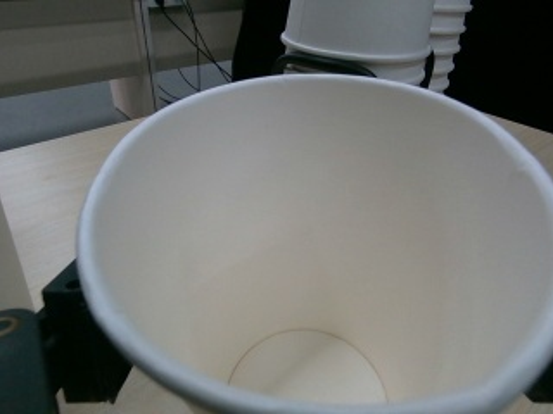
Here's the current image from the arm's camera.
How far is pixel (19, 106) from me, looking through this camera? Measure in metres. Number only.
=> 2.06
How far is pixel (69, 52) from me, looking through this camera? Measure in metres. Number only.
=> 1.42
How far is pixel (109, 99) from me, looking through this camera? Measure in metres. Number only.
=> 2.20
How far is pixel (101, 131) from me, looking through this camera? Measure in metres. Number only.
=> 0.42
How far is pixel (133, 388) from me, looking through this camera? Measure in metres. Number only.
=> 0.18
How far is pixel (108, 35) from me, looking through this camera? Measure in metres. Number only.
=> 1.47
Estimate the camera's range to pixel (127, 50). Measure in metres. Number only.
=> 1.56
